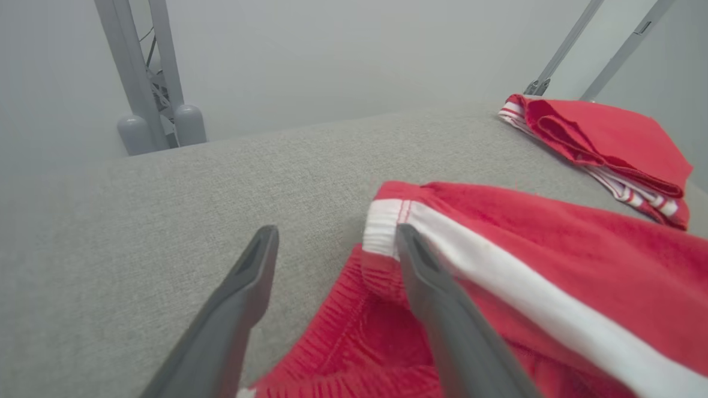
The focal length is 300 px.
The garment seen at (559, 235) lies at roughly ten centimetres from the camera.
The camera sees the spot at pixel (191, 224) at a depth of sixteen centimetres.
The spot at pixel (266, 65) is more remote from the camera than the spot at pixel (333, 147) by twenty-three centimetres.
